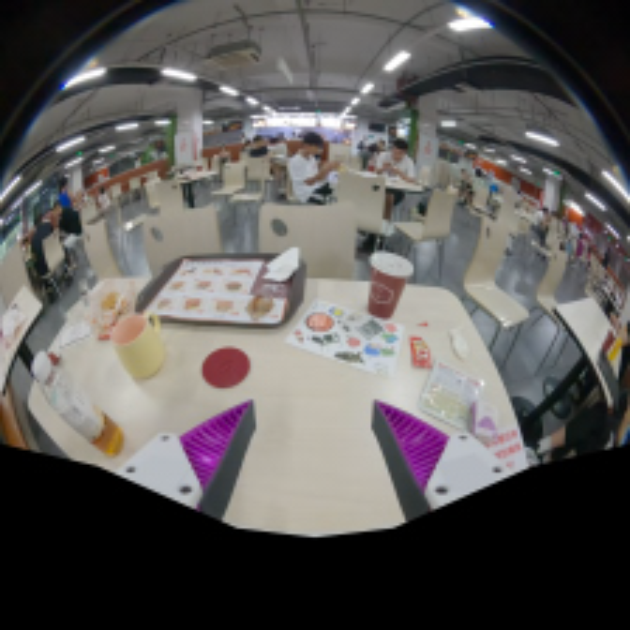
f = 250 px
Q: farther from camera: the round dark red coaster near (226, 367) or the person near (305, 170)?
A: person
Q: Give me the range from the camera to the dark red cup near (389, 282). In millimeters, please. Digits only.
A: 470
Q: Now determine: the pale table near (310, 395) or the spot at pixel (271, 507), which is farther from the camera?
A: pale table near (310, 395)
